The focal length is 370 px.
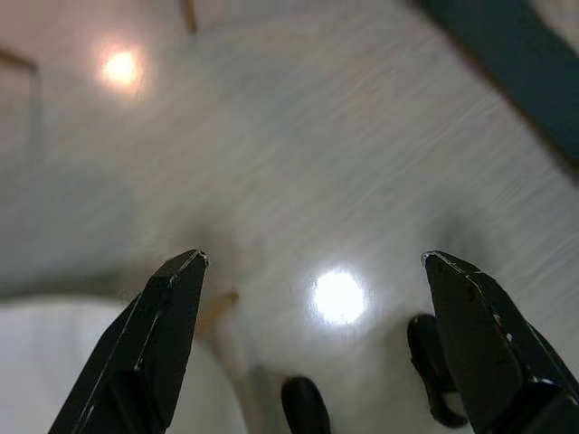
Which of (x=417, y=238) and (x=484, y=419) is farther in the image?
(x=417, y=238)

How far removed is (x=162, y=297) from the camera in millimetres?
81

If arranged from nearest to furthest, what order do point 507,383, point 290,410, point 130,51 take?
point 507,383
point 290,410
point 130,51

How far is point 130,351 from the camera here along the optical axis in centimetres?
6.9

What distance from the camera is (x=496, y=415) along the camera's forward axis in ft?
0.24

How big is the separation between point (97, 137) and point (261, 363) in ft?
1.94

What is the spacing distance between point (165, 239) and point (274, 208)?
8.89 inches

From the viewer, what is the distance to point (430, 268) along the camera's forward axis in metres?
0.11

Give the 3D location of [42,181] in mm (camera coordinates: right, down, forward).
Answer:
(-567, -77, 830)

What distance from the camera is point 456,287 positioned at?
9.4 centimetres

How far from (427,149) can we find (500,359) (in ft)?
2.26

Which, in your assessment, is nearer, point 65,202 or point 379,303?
point 379,303

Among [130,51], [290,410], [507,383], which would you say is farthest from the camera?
[130,51]

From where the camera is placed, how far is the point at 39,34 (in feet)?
2.67

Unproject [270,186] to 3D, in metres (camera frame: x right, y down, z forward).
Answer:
(-0.042, -0.054, 0.699)

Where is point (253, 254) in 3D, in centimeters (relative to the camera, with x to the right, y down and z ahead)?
(-7.1, 7.3, 68.1)

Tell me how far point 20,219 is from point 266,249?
606mm

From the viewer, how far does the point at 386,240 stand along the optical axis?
2.255 ft

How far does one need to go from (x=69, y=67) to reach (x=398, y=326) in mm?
876

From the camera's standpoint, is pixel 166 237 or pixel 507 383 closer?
pixel 507 383

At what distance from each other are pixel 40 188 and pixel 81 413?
94.5 cm

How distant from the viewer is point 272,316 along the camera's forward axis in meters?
0.67

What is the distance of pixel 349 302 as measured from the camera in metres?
0.67
